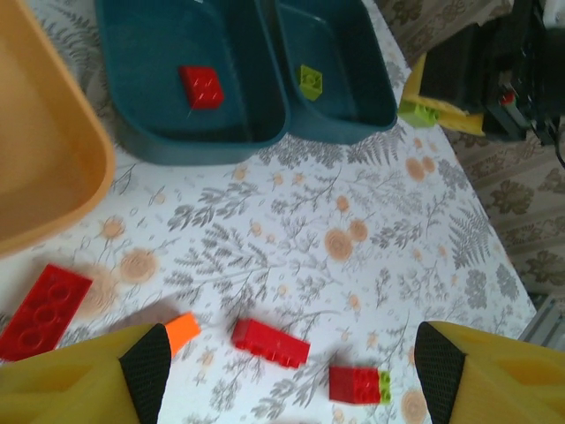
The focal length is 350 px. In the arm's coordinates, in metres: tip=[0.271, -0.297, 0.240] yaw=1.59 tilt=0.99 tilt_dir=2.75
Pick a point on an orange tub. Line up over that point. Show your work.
Orange tub: at (56, 146)
Going straight down, the gripper lands at: (145, 357)
Error right in the image: about -0.096 m
Error up in the image: about 0.160 m
Image right, in the arm's axes = (cos(yaw), sin(yaw)) = (cos(1.59), sin(1.59)) = (-0.019, 1.000)
Image up, in the arm's axes = (-sin(yaw), cos(yaw)) = (-1.000, -0.019)
Move = error right * image right + error up * image up = -0.096 * (-0.019, 1.000) + 0.160 * (-1.000, -0.019) = (-0.158, -0.099) m
New position = tip + move = (0.271, -0.297) + (-0.158, -0.099) = (0.113, -0.396) m
Length of the move = sqrt((-0.158)^2 + (-0.099)^2) = 0.186 m
Lined up already (within 0.02 m)? 0.186 >= 0.02, so no
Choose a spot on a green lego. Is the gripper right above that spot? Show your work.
Green lego: at (418, 117)
Going straight down, the gripper lands at: (145, 357)
Error right in the image: about 0.166 m
Error up in the image: about 0.185 m
Image right, in the arm's axes = (cos(yaw), sin(yaw)) = (cos(1.59), sin(1.59)) = (-0.019, 1.000)
Image up, in the arm's axes = (-sin(yaw), cos(yaw)) = (-1.000, -0.019)
Move = error right * image right + error up * image up = 0.166 * (-0.019, 1.000) + 0.185 * (-1.000, -0.019) = (-0.188, 0.162) m
New position = tip + move = (0.271, -0.297) + (-0.188, 0.162) = (0.083, -0.135) m
Length of the move = sqrt((-0.188)^2 + 0.162^2) = 0.248 m
Lined up (within 0.02 m)? 0.248 >= 0.02, so no
